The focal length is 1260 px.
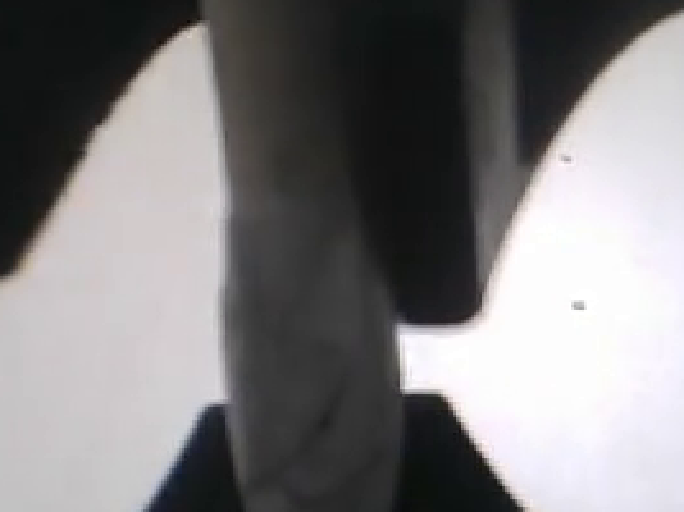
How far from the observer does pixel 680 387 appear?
0.438 meters

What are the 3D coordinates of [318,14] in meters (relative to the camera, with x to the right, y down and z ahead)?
(-0.001, -0.014, 0.074)

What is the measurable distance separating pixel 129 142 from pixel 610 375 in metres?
0.261

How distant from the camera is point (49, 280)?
0.507 m

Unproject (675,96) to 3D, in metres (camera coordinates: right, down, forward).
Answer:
(0.159, -0.077, 0.603)

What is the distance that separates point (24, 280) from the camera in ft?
1.666

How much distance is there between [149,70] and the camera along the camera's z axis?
2.140 ft

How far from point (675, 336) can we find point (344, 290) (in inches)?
15.57

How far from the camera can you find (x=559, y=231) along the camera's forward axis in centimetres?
51.5

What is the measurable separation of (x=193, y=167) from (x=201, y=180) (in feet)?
0.037

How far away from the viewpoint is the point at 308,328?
8.4cm

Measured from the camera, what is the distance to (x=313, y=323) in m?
0.084

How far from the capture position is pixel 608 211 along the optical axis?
526mm

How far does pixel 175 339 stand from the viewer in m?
0.472

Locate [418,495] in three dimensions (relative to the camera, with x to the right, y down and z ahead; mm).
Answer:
(6, 18, 97)
